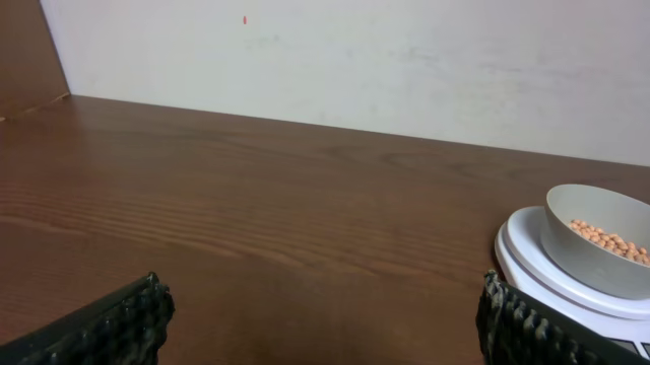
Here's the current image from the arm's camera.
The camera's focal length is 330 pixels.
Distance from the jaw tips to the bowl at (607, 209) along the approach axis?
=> 21.5 centimeters
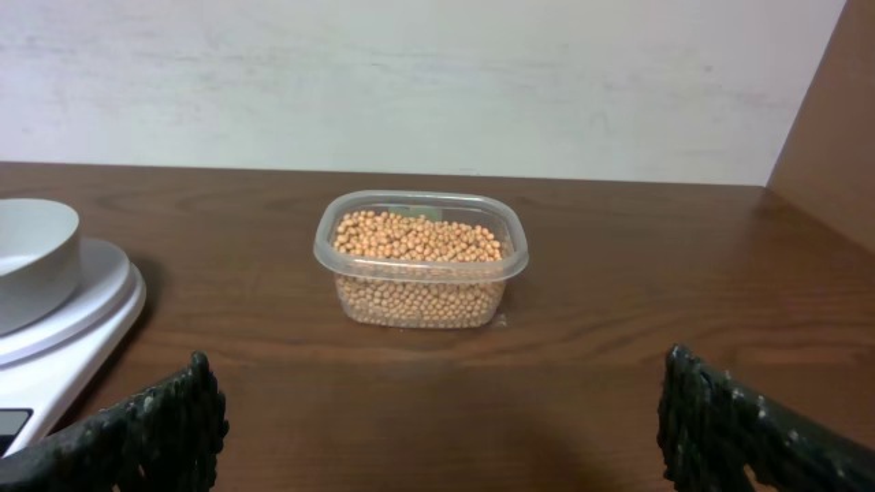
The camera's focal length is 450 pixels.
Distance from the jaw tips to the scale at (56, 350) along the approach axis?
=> 15.2 centimeters
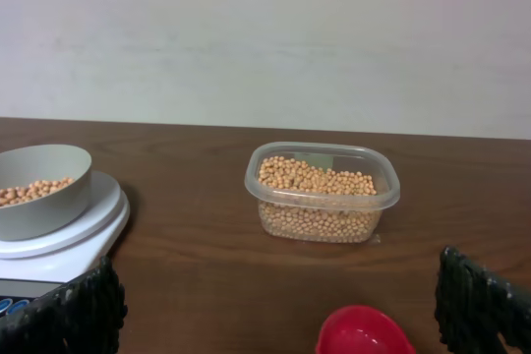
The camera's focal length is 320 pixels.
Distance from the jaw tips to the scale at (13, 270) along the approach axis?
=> 15.0 centimeters
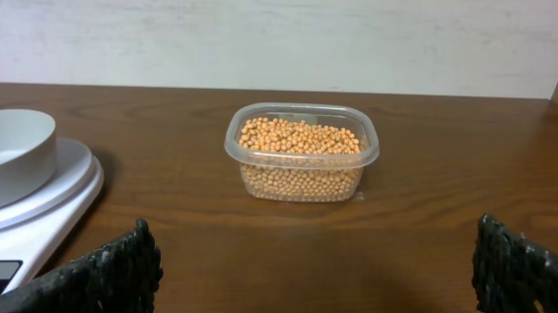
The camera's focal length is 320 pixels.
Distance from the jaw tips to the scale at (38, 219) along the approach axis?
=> 15.0 centimeters
